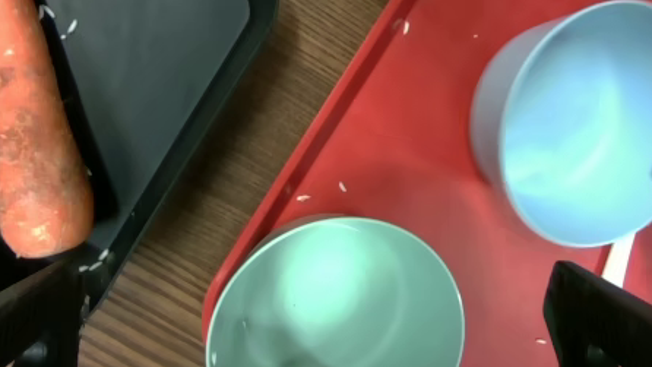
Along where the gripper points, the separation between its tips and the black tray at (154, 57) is 6.0 inches.
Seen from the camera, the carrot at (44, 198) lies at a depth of 7.8 inches.
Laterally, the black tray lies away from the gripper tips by 3.2 inches left.
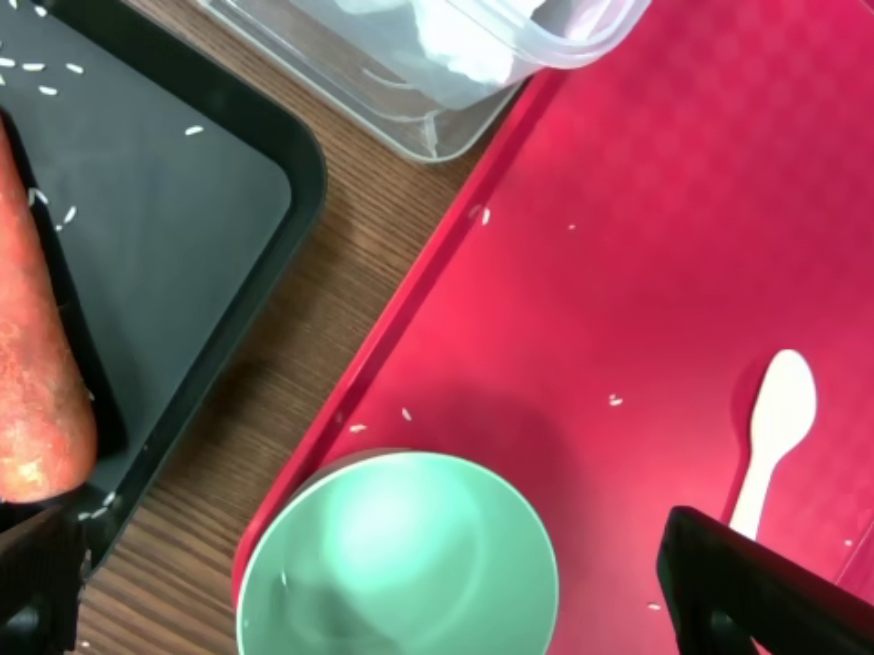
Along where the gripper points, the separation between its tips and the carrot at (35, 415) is 3.7 inches.
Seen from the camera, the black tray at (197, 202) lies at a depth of 9.3 inches.
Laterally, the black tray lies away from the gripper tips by 2.8 inches left.
